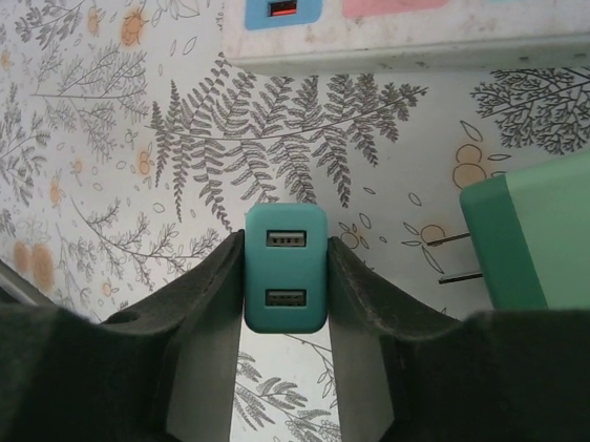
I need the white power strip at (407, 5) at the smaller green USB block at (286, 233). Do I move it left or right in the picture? left
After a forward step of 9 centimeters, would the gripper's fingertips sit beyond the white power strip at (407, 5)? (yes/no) yes
